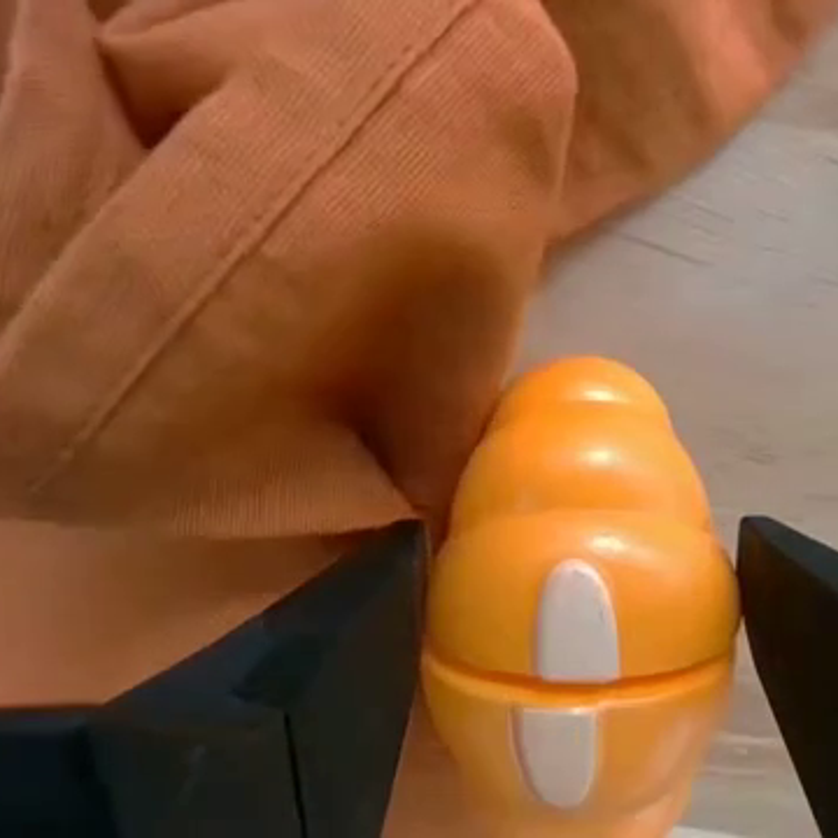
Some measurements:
At what distance from the camera does the orange toy appear?
[A] 86 mm
[B] 47 mm
Answer: A
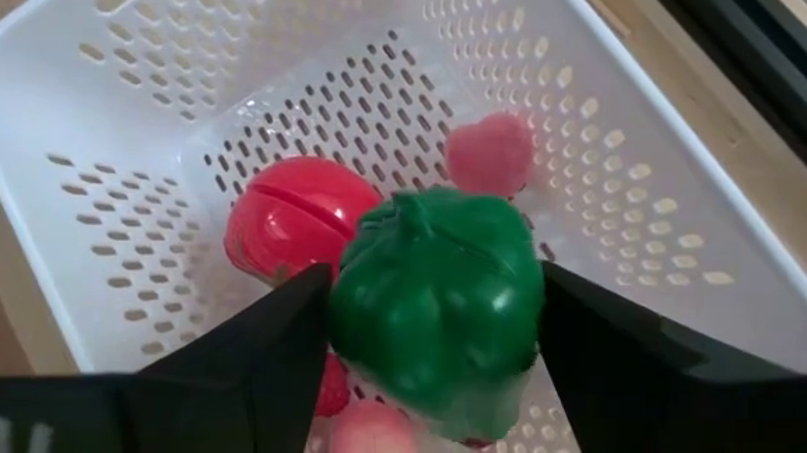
At what distance from the camera does the green toy pepper appear?
[A] 45 mm
[B] 143 mm
[C] 25 mm
[D] 80 mm
Answer: D
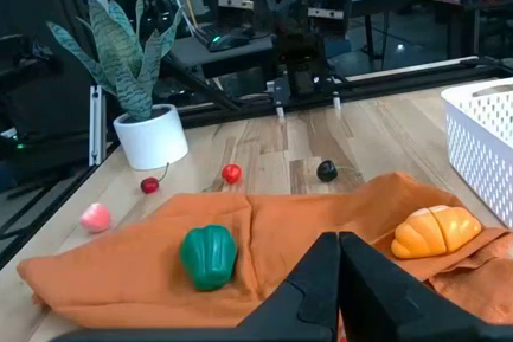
At what distance from the camera does the orange cloth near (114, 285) appear?
[A] 317 mm
[B] 656 mm
Answer: A
